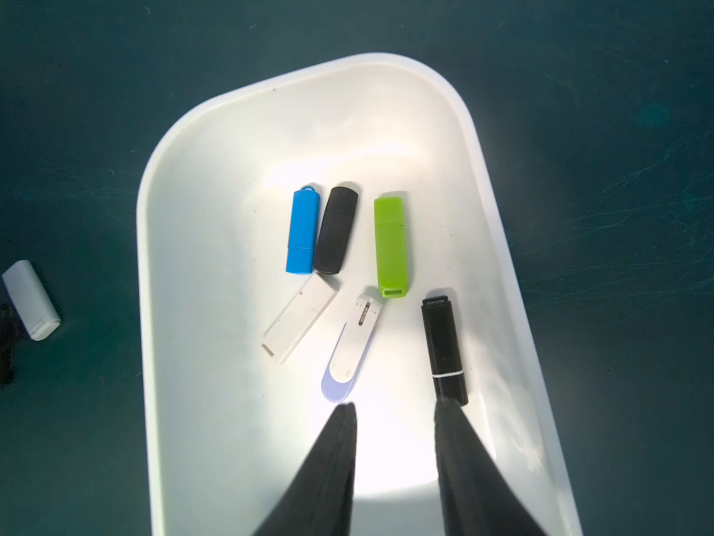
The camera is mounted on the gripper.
- up/down move to align with the blue drive @ (x=307, y=199) (tool frame): Up 3.1 cm.
- range to the black flash drive @ (x=340, y=209) from gripper tips: 13.5 cm.
- jaw tips to the blue drive @ (x=307, y=199) forward along the gripper's axis: 13.3 cm.
- distance, fingertips to the white flash drive @ (x=352, y=347): 9.8 cm.
- the blue drive @ (x=307, y=199) left/right from fingers: Left 5.6 cm.
